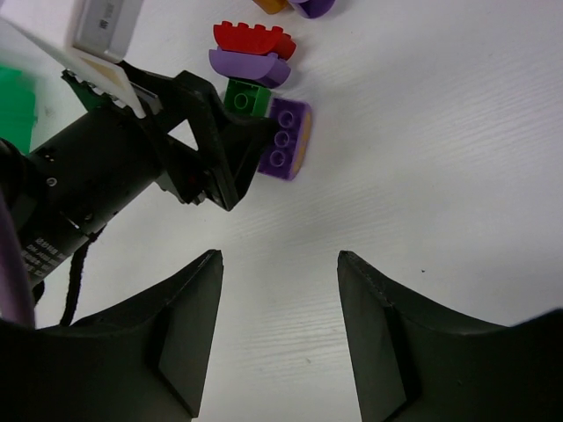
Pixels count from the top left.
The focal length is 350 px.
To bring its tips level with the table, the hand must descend 149 millimetres.
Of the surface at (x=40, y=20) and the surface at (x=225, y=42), the surface at (x=225, y=42) is lower.
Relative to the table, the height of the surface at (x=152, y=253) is 0 millimetres.
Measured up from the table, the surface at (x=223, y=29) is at 30 millimetres.
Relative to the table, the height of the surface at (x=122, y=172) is 136 millimetres.
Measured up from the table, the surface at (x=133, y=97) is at 146 millimetres.
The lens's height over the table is 282 millimetres.
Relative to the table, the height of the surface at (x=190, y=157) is 97 millimetres.
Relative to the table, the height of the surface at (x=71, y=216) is 161 millimetres.
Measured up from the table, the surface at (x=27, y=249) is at 180 millimetres.
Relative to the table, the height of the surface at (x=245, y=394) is 0 millimetres.
